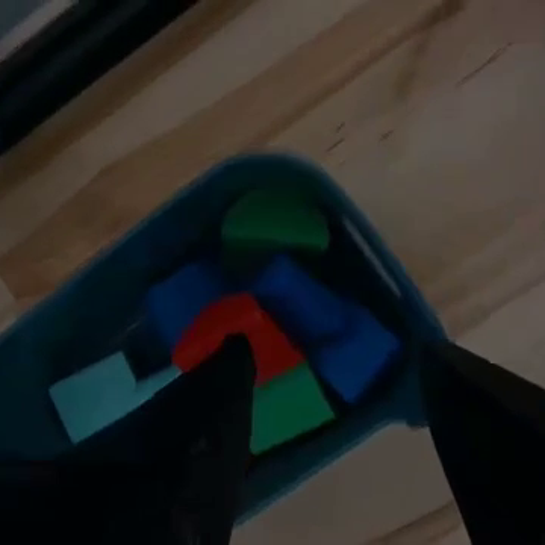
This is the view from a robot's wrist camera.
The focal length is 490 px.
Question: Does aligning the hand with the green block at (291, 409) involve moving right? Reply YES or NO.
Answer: NO

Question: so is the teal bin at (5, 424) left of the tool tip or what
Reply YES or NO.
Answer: YES

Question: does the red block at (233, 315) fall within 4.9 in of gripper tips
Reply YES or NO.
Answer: YES

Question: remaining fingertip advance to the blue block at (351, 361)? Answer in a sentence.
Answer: Measured along the approach axis, the fingertips are short of the blue block at (351, 361) by 2.4 in.

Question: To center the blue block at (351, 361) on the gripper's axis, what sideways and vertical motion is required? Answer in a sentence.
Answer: The alignment correction needed for the blue block at (351, 361) in the gripper's own frame is 0.3 in right and 1.3 in down.

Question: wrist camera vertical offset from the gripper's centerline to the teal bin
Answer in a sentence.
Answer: Viewed through the wrist-mounted camera, the teal bin is displaced vertically from the gripper's boresight by 2.2 in down.

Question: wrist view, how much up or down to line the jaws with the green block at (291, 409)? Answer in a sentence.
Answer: Looking through the wrist camera, the vertical separation between the gripper's forward line and the green block at (291, 409) is 2.1 in down.

